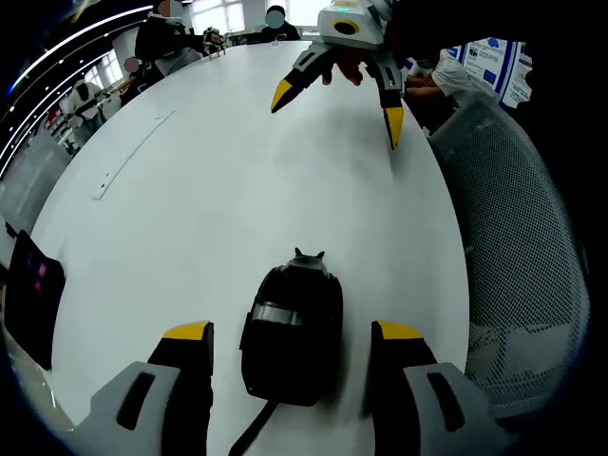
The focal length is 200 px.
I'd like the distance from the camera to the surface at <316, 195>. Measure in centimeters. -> 22.0
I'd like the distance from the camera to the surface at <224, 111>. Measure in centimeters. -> 33.8
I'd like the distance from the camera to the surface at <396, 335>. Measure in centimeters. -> 8.4
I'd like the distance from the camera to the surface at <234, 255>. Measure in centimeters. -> 18.5
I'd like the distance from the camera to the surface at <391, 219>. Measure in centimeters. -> 20.5
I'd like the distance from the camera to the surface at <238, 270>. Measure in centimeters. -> 17.7
